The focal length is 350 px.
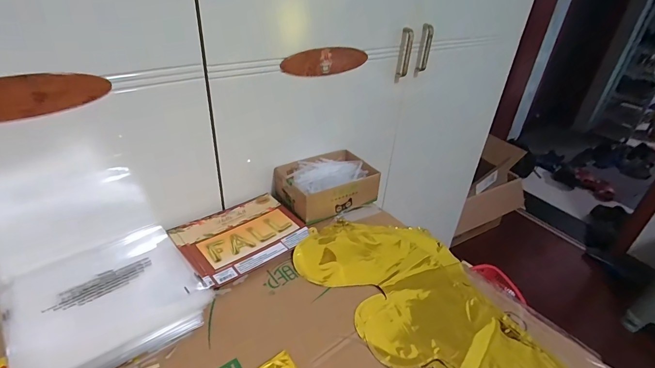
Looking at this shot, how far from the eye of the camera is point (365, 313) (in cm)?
50.9

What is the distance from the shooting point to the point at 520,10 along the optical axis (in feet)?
3.21

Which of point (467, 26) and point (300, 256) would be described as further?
point (467, 26)

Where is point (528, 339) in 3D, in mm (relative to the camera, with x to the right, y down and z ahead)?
(289, 224, 499)

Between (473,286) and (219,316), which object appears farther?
(473,286)

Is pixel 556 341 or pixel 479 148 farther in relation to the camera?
pixel 479 148

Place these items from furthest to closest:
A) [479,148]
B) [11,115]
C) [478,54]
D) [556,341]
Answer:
[479,148] → [478,54] → [556,341] → [11,115]

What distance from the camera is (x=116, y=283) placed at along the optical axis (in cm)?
50.2

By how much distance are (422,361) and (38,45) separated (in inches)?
32.61

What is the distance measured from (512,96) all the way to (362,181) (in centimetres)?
199.8

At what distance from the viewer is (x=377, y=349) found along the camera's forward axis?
46.2 centimetres

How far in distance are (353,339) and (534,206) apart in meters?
2.27

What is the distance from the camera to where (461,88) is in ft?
3.74

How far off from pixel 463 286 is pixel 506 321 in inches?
2.98

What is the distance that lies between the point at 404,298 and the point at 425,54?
556 millimetres

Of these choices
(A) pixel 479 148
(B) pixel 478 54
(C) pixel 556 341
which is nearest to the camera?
(C) pixel 556 341

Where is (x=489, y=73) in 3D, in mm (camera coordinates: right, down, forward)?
(493, -338, 1059)

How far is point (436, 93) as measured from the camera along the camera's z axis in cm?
118.6

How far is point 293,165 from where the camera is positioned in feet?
2.44

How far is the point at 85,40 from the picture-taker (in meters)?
0.66

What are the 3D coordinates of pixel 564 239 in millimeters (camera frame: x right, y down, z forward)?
(1373, 324, 2009)

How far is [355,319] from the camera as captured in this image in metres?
0.50

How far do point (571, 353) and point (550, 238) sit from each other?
188.7 cm
